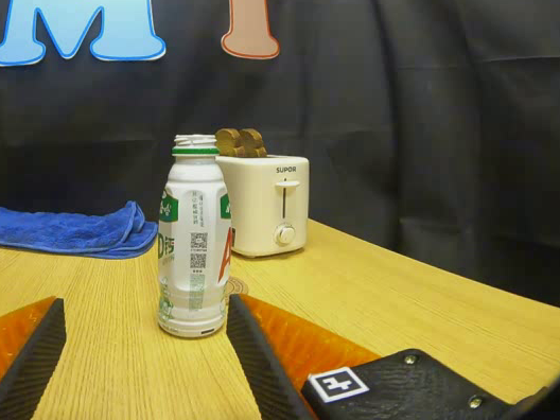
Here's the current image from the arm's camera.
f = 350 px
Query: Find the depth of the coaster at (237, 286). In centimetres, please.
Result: 41.3 cm.
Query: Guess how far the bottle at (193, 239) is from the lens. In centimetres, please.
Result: 26.5 cm.
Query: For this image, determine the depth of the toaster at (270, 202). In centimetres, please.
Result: 50.0 cm.
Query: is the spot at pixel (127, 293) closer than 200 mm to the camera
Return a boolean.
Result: False
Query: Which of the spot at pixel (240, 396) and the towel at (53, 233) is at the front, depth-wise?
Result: The spot at pixel (240, 396).
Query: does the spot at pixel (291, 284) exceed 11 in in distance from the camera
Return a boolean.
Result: True
